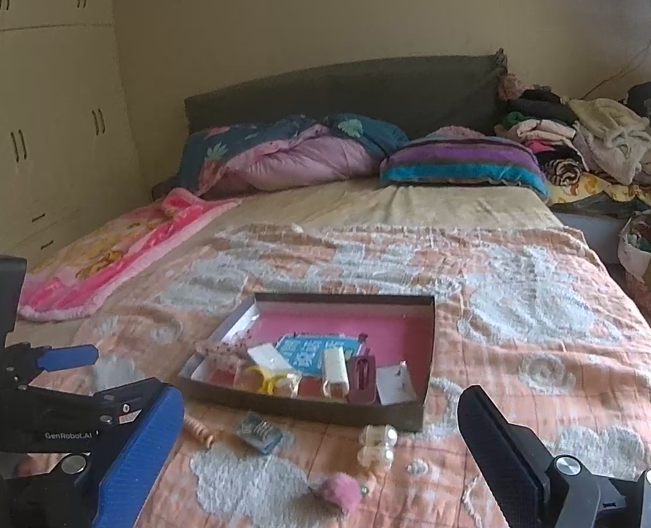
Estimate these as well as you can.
Relative to the camera, is the spot at pixel (560, 467) nearer than the spot at pixel (67, 271)? Answer: yes
Tell me how far into the scene the spot at pixel (531, 163) sits, measured from the camera. Reply in plain English. Answer: Maybe 117.2 cm.
Estimate the true distance between the spot at pixel (125, 60) and the spot at pixel (560, 467). Reply in plain English. Answer: The distance is about 349.9 cm.
Which has more distance from the camera: the spot at pixel (356, 271) or the spot at pixel (407, 168)? Reply in plain English. Answer: The spot at pixel (407, 168), I'd say.
Give me the range from the camera to the spot at pixel (125, 60). Reply in plain English. Answer: The depth is 243.2 cm.
